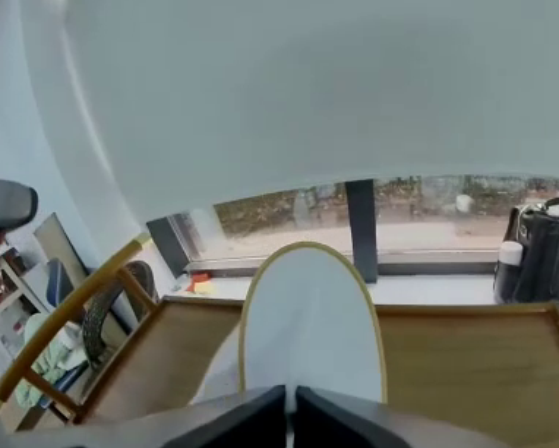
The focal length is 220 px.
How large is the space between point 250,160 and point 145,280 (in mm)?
462

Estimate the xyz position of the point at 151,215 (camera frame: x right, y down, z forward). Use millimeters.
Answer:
(-534, -52, 878)

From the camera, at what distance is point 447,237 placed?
724 millimetres

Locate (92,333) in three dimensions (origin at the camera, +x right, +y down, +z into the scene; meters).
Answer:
(-0.789, 0.400, 0.690)

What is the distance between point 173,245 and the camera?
1084mm

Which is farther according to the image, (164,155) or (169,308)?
(164,155)

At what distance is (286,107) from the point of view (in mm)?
538

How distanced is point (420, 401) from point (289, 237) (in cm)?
84.9

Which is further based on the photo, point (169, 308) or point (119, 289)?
point (119, 289)

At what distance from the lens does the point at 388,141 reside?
48.5 cm

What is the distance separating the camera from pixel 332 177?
0.571 metres

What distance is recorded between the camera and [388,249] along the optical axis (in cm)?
77.1

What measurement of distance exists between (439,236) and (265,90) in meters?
0.765

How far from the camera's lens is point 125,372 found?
0.872 ft

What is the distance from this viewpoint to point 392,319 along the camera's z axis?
0.723 ft

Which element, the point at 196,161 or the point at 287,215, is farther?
the point at 287,215

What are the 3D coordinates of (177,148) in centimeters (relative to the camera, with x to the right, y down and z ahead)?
(-32.2, -25.1, 69.2)

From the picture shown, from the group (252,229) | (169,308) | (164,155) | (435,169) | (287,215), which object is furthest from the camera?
(252,229)

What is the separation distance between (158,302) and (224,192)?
1.317 feet

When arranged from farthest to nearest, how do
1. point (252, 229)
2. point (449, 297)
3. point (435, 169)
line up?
1. point (252, 229)
2. point (449, 297)
3. point (435, 169)

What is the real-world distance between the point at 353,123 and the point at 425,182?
1.486ft

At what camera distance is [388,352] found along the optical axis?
190 millimetres

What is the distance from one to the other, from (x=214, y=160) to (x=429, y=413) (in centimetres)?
72.8
